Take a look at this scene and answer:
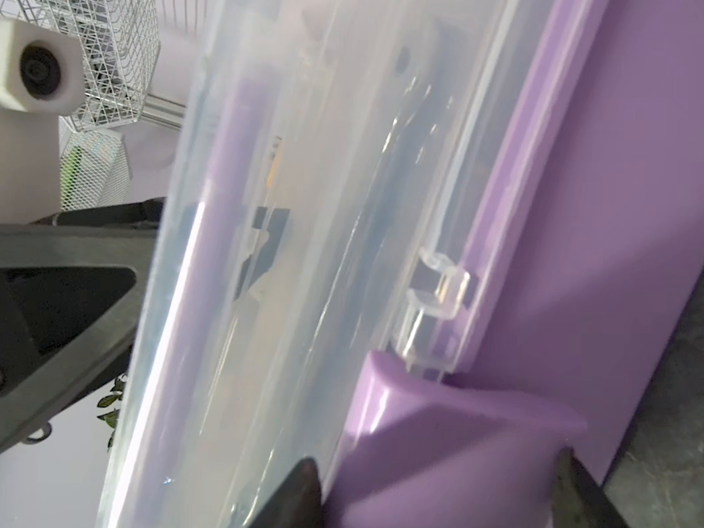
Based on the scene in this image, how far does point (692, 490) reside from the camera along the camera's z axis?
10.2cm

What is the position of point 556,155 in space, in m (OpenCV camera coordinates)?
(0.041, -0.020, 0.083)

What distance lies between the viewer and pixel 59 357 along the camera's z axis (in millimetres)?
154

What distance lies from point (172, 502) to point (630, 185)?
4.77 inches

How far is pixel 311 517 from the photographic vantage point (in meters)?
0.091

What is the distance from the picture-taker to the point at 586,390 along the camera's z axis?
10.6 centimetres

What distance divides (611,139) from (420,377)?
0.197 ft

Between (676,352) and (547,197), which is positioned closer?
(547,197)

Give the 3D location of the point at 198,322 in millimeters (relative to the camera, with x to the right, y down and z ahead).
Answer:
(-31, 11, 104)

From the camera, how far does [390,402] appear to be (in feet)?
0.271

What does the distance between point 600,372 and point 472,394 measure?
0.138 feet

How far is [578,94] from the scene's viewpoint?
79 mm

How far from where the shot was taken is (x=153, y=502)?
0.111 metres

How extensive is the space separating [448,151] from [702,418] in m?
0.091

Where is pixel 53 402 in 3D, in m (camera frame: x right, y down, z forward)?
(-0.086, 0.037, 0.153)

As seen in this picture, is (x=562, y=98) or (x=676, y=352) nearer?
(x=562, y=98)

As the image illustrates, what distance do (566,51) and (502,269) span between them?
0.127 ft

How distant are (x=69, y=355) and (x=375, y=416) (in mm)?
112

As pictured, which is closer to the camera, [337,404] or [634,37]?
[634,37]

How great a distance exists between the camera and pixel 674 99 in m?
0.085

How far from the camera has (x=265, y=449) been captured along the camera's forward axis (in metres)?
0.112
